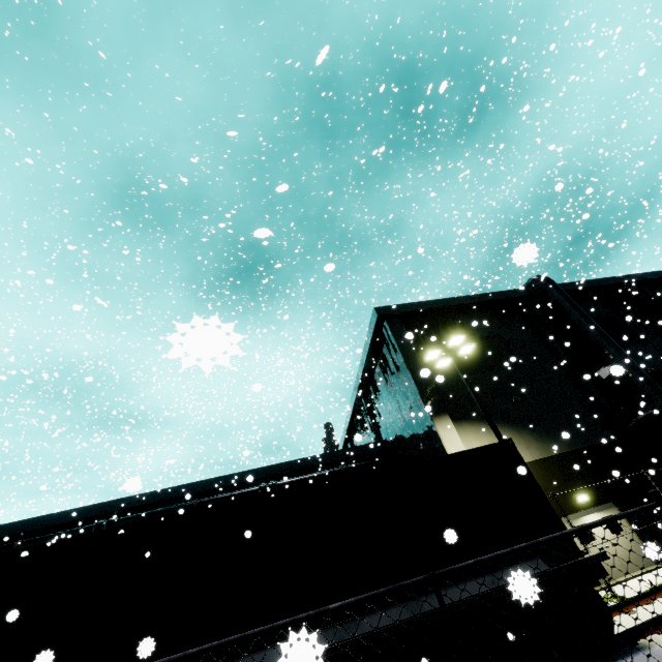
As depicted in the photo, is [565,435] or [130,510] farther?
[130,510]

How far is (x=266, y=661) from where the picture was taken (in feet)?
18.2

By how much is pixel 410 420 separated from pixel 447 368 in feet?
13.4

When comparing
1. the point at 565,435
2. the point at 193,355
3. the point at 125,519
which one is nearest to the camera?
the point at 193,355

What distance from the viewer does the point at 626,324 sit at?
2362 centimetres

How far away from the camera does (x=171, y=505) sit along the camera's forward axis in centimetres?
2242

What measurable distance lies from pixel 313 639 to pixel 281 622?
115 centimetres

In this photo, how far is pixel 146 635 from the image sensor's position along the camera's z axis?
18.8 ft

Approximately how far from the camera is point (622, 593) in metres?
11.5

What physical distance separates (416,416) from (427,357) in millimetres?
5817

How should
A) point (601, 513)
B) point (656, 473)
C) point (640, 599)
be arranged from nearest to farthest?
point (640, 599), point (601, 513), point (656, 473)

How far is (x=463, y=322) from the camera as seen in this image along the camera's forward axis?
22.5 metres

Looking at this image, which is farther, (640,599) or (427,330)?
(427,330)

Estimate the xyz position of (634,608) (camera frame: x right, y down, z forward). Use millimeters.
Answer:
(7803, 7139, 8508)

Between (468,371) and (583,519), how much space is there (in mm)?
8475

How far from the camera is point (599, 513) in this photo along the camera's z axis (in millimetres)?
15234

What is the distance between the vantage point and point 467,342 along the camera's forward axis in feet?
51.9

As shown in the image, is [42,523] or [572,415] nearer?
[572,415]

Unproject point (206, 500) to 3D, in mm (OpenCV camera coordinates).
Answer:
(-8220, 11153, 21828)

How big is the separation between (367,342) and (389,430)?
7061mm

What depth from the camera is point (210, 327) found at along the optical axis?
2.72 feet

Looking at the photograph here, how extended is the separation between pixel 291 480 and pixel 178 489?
25.2 feet

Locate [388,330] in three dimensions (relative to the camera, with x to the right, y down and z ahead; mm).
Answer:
(3658, -33, 21094)
